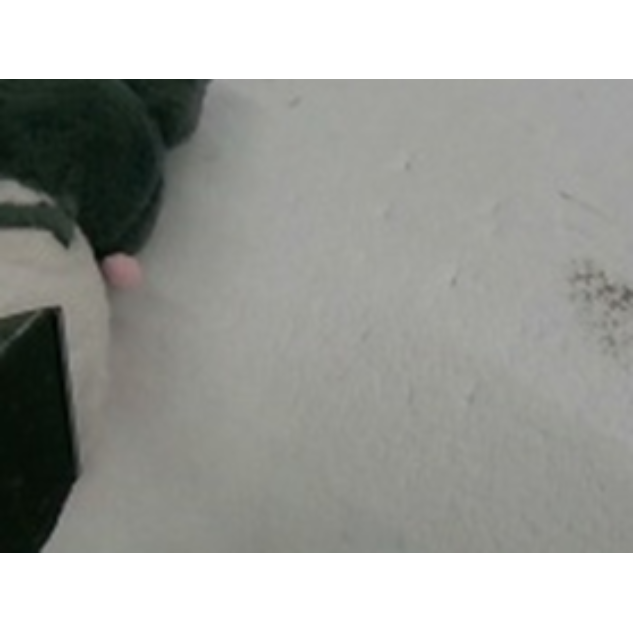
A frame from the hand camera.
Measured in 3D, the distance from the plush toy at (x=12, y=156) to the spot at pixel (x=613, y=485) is 5.6 inches.
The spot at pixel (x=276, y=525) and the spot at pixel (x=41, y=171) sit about 3.5 inches from each other.
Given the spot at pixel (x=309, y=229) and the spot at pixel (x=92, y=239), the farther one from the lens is the spot at pixel (x=309, y=229).
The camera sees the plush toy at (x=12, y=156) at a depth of 6.3 inches.
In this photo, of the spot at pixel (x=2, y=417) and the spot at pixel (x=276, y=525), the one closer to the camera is the spot at pixel (x=2, y=417).
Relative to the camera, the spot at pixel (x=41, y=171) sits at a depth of 6.4 inches.
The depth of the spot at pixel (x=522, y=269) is 7.9 inches.
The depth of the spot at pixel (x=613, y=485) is 6.5 inches.
